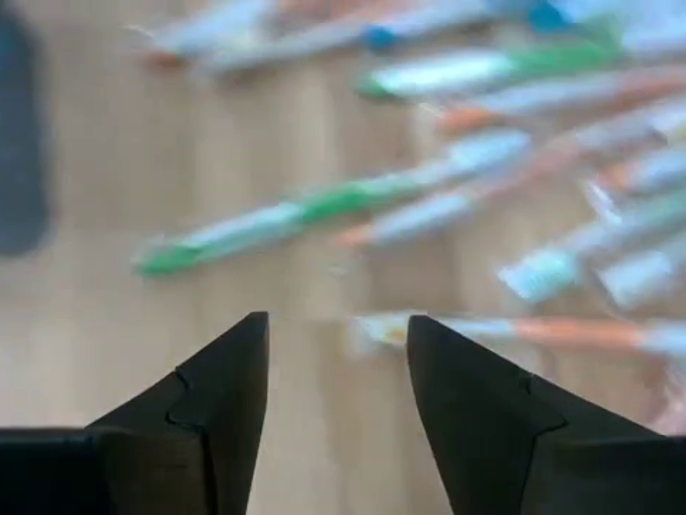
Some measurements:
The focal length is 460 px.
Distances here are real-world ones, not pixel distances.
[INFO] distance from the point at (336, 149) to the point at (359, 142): 1 cm
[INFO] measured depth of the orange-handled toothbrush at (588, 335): 22 cm
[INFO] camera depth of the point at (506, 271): 22 cm
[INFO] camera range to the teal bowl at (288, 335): not in the image
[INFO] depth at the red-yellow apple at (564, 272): red-yellow apple not visible
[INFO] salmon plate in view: no
